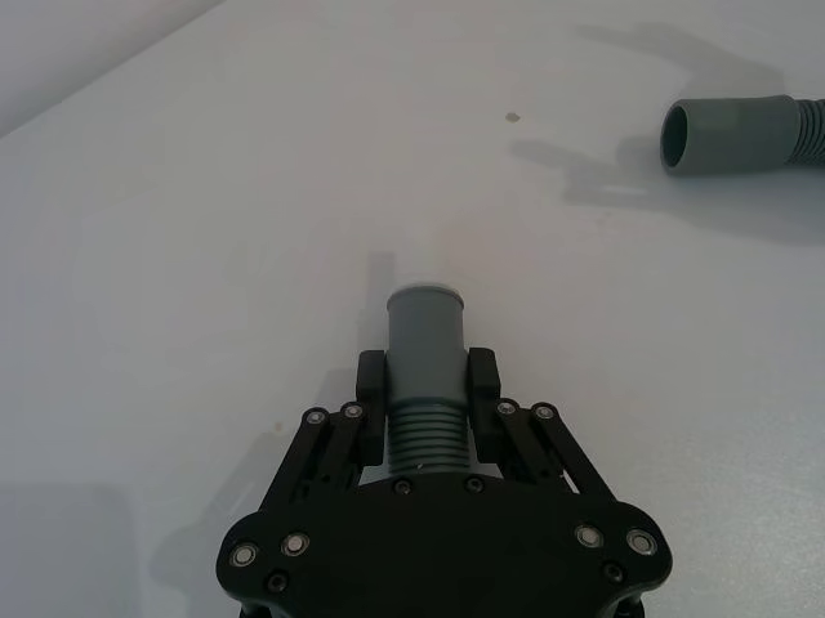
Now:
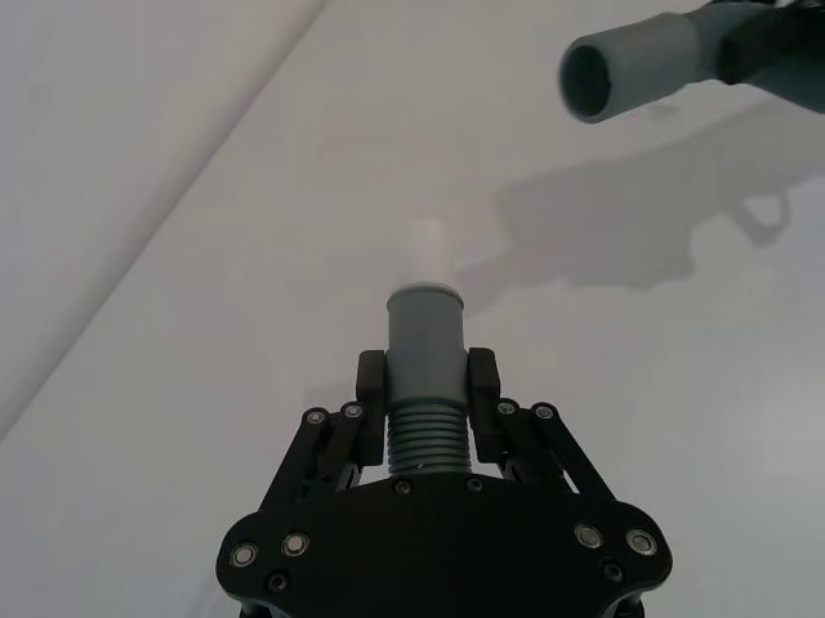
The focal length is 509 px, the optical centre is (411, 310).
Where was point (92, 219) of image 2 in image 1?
out of view
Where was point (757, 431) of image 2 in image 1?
out of view
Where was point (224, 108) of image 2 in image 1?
out of view
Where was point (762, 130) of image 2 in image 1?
out of view
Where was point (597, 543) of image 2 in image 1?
on the gripper
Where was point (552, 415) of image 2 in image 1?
on the gripper
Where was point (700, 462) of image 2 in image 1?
out of view
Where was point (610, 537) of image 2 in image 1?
on the gripper
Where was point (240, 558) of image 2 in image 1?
on the gripper
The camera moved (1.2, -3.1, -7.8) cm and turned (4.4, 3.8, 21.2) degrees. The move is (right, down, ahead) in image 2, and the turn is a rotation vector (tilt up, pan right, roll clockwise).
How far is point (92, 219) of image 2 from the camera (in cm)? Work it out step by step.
Same point in image 1: out of view, so can't triangulate
Depth ≈ 29.0 cm
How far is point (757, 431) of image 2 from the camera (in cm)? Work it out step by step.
Same point in image 1: out of view, so can't triangulate
Depth ≈ 21.7 cm
